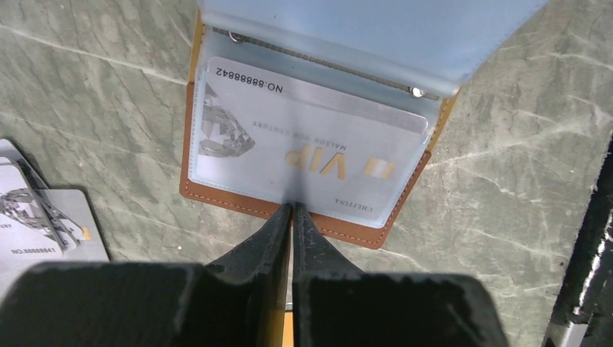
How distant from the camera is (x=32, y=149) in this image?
0.150 meters

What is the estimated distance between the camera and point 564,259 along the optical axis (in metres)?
0.159

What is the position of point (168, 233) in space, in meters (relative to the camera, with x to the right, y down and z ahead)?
(-0.074, 0.031, 0.167)

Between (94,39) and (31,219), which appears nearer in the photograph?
(94,39)

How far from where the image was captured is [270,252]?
0.089 metres

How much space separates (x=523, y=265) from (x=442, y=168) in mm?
75

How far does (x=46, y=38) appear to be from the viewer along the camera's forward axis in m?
0.128

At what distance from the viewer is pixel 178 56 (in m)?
0.128

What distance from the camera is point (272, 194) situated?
143mm

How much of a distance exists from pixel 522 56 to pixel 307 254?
0.372 feet

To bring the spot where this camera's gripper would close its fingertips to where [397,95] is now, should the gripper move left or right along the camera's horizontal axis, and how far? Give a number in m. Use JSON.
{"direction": "right", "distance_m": 0.041}

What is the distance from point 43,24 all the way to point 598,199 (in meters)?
0.255

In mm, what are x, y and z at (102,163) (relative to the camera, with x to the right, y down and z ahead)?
(-99, -6, 151)

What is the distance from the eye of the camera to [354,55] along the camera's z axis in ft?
0.363

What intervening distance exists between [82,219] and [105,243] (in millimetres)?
19

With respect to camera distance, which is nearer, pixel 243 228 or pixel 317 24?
pixel 317 24

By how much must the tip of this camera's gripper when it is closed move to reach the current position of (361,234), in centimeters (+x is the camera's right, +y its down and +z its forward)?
(3.3, 1.1, 0.3)

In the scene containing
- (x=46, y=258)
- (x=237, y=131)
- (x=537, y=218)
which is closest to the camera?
(x=237, y=131)

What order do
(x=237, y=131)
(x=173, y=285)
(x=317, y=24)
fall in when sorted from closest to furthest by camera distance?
(x=173, y=285) → (x=317, y=24) → (x=237, y=131)

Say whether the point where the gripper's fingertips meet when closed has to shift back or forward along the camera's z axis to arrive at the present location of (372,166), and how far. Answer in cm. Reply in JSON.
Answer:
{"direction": "back", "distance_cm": 1.8}

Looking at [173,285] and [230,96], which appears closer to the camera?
[173,285]

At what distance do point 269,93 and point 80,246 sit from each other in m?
0.140

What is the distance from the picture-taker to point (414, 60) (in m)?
0.109

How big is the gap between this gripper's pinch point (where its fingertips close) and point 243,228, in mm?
31

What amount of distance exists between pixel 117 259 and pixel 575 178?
23.7cm

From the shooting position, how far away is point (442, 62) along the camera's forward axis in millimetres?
109

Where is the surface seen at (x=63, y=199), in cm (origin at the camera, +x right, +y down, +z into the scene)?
(-12.4, 1.2, 15.8)
